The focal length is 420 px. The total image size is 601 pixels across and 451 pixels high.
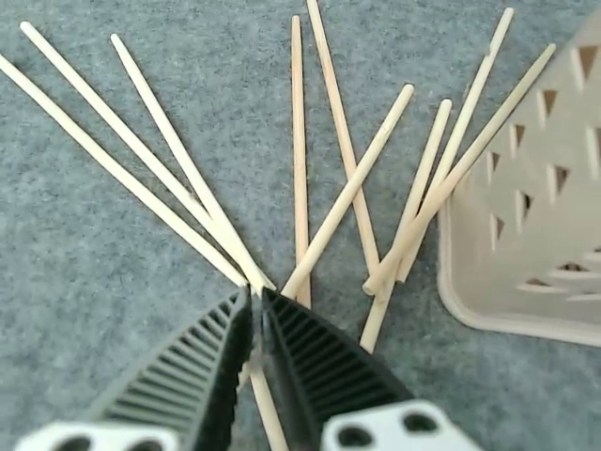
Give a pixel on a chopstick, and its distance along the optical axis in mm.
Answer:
(265, 407), 161 mm

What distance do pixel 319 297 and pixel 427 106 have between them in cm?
12.0

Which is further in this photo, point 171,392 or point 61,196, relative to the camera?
point 61,196

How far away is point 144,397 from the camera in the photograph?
0.084 meters

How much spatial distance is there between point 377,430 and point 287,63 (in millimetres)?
202

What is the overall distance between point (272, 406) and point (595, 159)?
0.431 ft

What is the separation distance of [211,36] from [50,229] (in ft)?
0.431

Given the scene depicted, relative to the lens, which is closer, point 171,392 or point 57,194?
point 171,392

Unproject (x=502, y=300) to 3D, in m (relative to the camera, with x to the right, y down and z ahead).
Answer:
(0.075, 0.027, 0.157)

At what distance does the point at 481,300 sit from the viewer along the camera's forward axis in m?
0.166

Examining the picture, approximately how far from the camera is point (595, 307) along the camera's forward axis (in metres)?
0.149

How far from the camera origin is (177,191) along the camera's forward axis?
193 mm

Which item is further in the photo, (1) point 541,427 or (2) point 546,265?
(1) point 541,427

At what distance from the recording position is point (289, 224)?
0.634ft

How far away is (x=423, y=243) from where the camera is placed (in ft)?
0.635

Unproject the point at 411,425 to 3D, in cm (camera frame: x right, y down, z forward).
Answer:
(2.0, 3.5, 7.5)

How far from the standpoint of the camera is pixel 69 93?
0.212 meters

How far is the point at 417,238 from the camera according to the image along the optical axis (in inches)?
7.54
